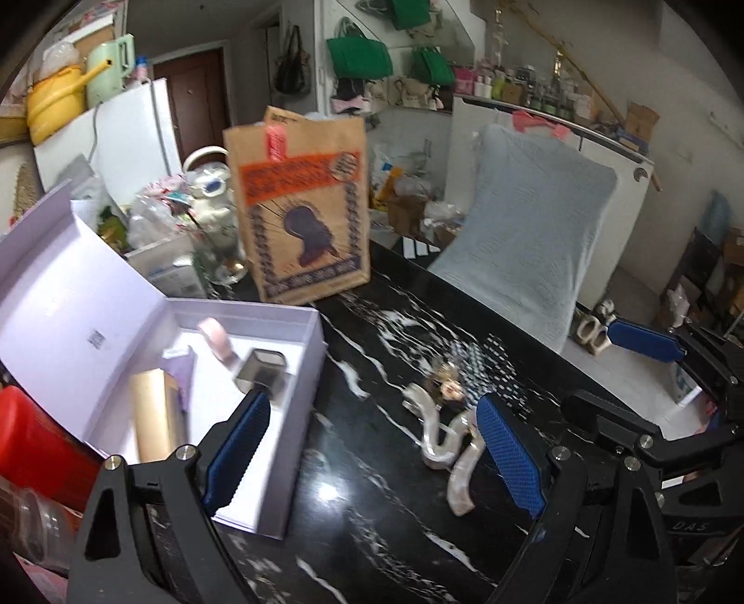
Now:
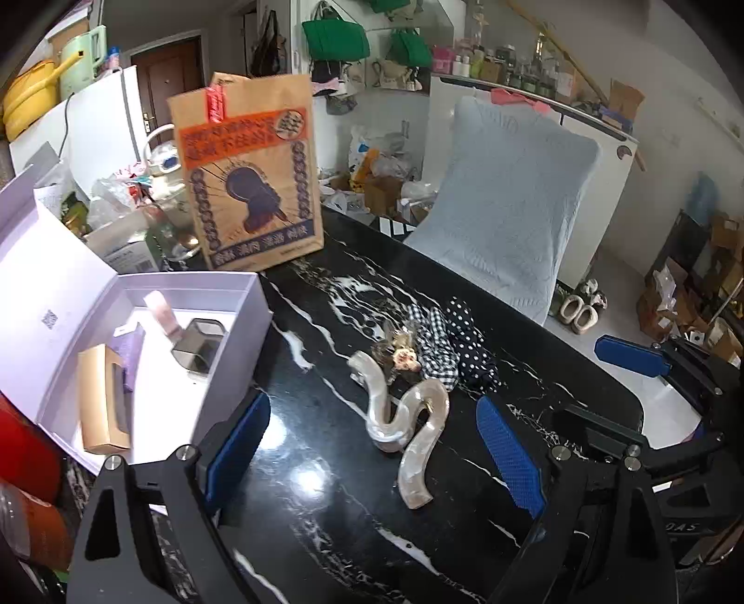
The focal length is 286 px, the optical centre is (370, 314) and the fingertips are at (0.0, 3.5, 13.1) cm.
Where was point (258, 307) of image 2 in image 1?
[317, 340]
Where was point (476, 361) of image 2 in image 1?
[509, 391]
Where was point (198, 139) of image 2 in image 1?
[258, 176]
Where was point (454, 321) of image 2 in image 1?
[490, 356]
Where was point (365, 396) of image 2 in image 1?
[417, 422]
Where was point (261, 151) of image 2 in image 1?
[317, 190]
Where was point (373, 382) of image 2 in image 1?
[427, 412]
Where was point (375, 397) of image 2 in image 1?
[430, 424]
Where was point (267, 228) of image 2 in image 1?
[319, 263]
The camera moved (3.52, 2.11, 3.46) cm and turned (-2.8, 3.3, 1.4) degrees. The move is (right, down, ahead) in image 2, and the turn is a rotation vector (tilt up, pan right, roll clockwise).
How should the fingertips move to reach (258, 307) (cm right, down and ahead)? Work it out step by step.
Same point in image 1: (317, 340)
Lens distortion: too large to triangulate
Depth ≈ 25.8 cm
Right of the camera ≈ -10.7 cm
Down from the camera ≈ -0.6 cm
Offset = (right, down, depth) − fingertips = (-10.7, -0.6, 25.8) − (0.0, 3.5, 13.1) = (-10.7, -4.1, 12.7) cm
Is that point where the fingertips would close? no
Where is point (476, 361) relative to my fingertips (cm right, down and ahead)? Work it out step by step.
Same point in image 1: (509, 391)
Lens distortion: too large to triangulate
Depth ≈ 23.4 cm
Right of the camera ≈ 9.2 cm
Down from the camera ≈ 4.1 cm
Offset = (right, down, depth) − fingertips = (9.2, 4.1, 23.4) − (0.0, 3.5, 13.1) = (9.2, 0.6, 10.3) cm
Is that point where the fingertips would close? no
